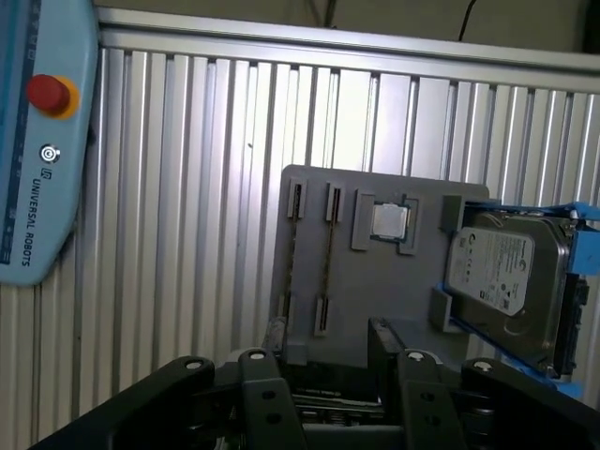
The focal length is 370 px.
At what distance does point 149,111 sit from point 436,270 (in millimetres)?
322

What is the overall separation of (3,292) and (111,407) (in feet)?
1.253

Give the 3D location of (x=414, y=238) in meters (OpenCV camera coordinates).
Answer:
(0.110, 0.009, 0.356)

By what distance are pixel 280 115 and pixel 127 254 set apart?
205mm

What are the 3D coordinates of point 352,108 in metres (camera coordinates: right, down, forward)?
(0.050, -0.118, 0.360)

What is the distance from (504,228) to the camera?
28.0 centimetres

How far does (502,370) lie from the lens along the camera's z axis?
4.19 inches

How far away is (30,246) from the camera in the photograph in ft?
1.085

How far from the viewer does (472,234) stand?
12.74 inches

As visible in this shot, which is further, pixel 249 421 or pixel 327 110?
pixel 327 110

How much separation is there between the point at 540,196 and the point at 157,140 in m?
0.388

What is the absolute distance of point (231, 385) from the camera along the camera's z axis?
10.5cm

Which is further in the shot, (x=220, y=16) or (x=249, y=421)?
(x=220, y=16)

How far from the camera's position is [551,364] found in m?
0.226

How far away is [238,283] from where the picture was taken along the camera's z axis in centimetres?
37.3

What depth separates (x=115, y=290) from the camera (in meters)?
0.371

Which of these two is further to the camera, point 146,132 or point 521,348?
point 146,132

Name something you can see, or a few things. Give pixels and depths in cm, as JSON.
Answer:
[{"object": "ram", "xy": [328, 262], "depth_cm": 36.0}, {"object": "small square chip", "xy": [391, 222], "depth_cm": 35.5}, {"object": "grey holder plate", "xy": [375, 282], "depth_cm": 36.8}, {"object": "blue-grey teach pendant", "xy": [37, 141], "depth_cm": 32.3}]
